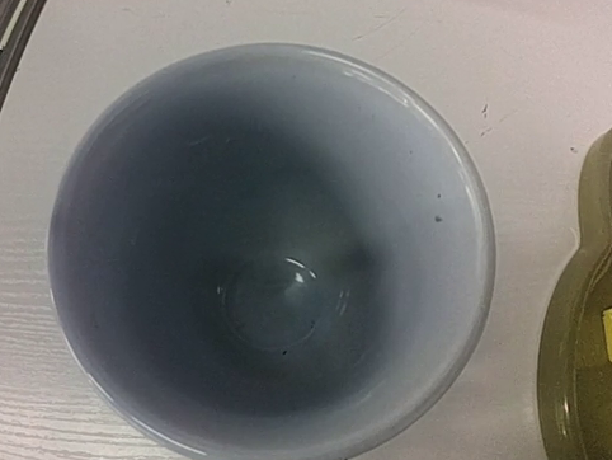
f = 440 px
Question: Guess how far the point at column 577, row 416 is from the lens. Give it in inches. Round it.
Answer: 6 in

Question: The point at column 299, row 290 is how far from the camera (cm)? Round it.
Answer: 15 cm

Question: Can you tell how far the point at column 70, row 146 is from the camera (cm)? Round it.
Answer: 19 cm

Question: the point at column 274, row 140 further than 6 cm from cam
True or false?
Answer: True

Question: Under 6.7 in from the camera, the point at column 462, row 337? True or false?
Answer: True

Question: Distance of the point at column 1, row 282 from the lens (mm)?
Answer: 164 mm

